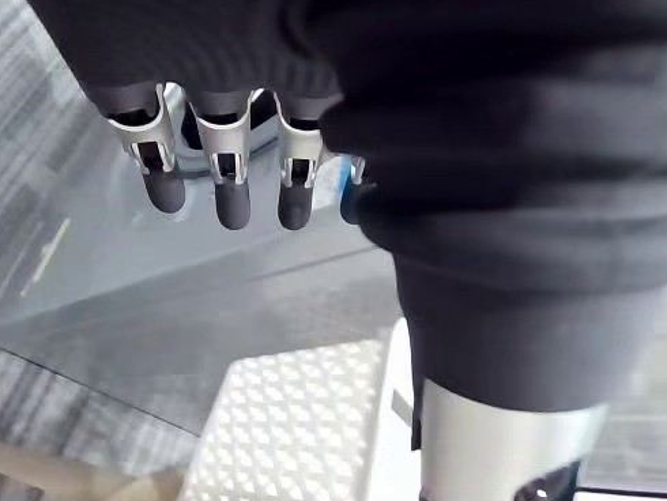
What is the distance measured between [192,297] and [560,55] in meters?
0.297

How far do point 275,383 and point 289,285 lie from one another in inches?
2.50

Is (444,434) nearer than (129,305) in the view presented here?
Yes

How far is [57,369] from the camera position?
0.550 meters

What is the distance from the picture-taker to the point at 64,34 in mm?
79

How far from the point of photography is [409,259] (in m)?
0.069

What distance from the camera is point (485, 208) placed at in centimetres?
5.7

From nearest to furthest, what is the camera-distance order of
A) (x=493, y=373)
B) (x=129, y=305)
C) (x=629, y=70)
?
(x=629, y=70) < (x=493, y=373) < (x=129, y=305)

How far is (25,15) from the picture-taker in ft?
2.170

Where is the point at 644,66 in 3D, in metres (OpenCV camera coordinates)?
(0.033, -0.020, 0.047)

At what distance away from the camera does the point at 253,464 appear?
0.218 metres

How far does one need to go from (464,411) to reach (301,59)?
0.218 feet

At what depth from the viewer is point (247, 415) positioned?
0.239 metres

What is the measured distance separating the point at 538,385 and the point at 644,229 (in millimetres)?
28

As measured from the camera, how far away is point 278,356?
0.255 m

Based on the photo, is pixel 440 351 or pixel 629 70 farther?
pixel 440 351

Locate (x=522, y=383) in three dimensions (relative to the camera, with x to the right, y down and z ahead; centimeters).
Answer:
(3.0, 2.1, 6.6)

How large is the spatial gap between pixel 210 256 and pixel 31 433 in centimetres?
48.1

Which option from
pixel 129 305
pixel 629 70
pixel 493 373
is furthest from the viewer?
pixel 129 305

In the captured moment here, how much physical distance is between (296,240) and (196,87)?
151 millimetres

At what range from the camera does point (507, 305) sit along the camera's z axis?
62 mm

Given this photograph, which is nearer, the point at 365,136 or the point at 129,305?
the point at 365,136

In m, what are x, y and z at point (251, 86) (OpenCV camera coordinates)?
(-0.016, -0.032, 0.083)
